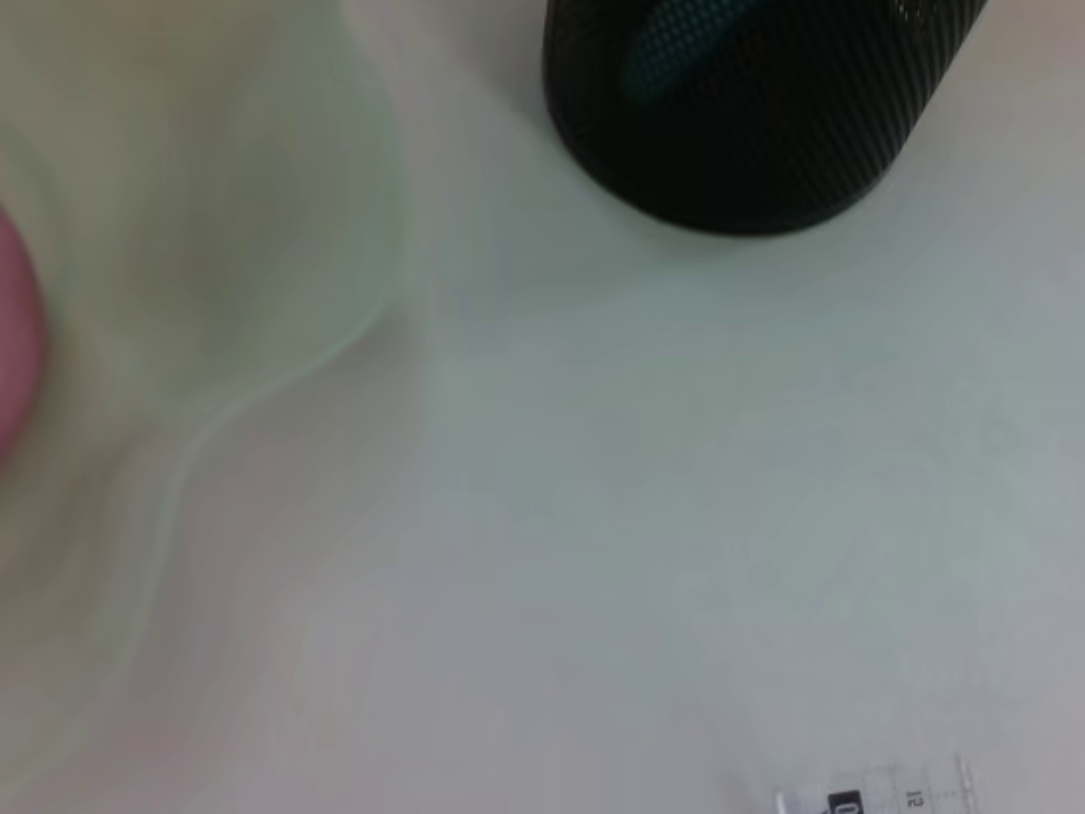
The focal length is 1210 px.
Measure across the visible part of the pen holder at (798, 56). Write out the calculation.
True size ≈ 8.1 cm
Edges: (543, 45), (960, 45)
Apparent size = 960 - 543 = 417 px
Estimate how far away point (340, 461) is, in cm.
21.9
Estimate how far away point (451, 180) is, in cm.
24.6
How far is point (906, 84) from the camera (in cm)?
22.4
